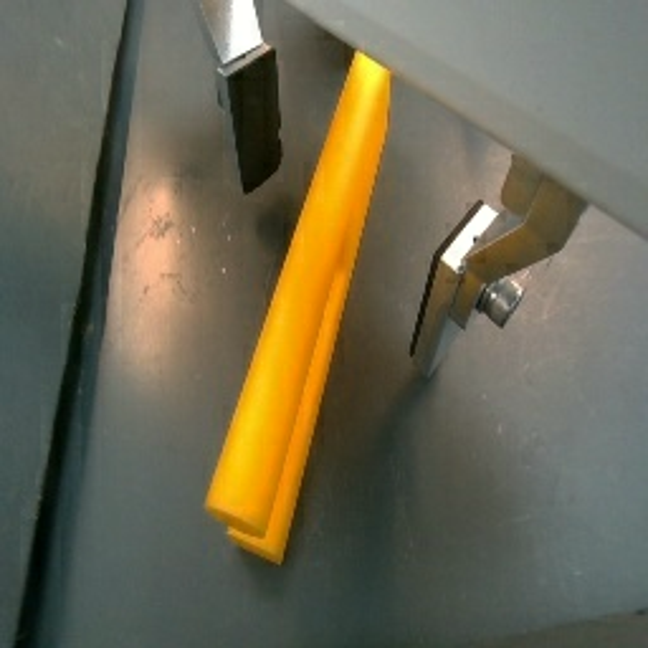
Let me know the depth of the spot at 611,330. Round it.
0.14 metres
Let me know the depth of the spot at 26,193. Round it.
0.15 metres
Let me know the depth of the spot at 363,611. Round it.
0.11 metres
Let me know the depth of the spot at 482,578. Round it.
0.11 metres
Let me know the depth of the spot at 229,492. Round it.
0.09 metres
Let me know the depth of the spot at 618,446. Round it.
0.12 metres
